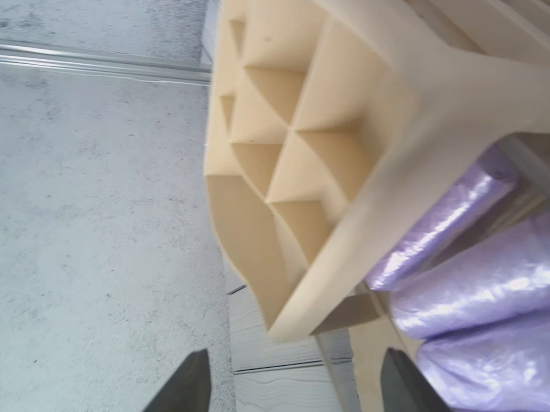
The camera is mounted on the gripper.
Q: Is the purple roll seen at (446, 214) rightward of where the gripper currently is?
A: Yes.
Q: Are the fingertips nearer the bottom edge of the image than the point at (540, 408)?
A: No.
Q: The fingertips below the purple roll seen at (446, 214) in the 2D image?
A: Yes.
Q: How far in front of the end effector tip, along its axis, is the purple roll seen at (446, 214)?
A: 0.074 metres.
